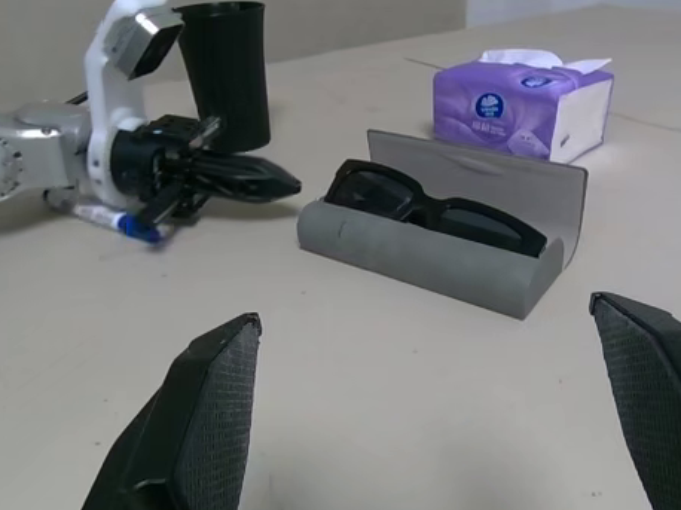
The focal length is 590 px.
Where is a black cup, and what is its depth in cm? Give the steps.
Location: (220, 40)
Edges: (189, 79), (263, 75)
Size in pixels = sqrt((263 - 189)**2 + (79 - 75)**2) = 74 px
Physical size ~ 6.4 cm
Distance = focal length * physical size / size in pixels = 590 * 6.4 / 74 = 51.0 cm
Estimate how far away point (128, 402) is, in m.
0.27
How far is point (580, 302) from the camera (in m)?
0.32
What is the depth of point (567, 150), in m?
0.47
